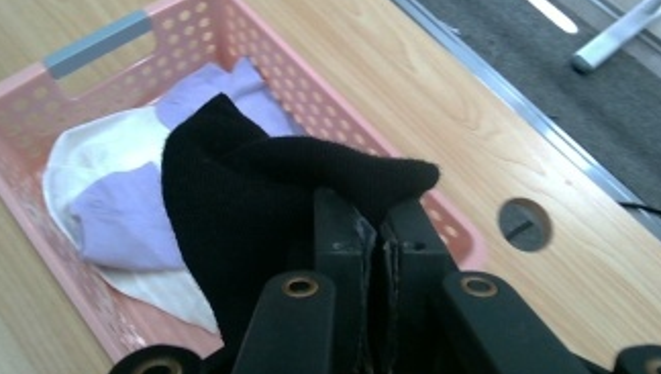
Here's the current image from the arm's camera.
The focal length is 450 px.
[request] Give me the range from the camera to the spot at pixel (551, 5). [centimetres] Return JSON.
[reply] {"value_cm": 135.3}
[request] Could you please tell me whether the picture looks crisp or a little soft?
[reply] A little soft
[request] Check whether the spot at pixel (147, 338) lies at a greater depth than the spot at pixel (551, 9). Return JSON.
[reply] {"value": false}
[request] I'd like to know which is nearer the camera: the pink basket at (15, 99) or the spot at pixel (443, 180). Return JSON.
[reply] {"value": "pink basket at (15, 99)"}
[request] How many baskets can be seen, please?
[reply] Just one
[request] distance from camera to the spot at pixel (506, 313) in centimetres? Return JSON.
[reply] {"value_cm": 6.5}
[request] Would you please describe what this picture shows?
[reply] A dark gripper holds a piece of black fabric over a pink perforated basket containing white and purple cloth, on a light wood-grain surface.
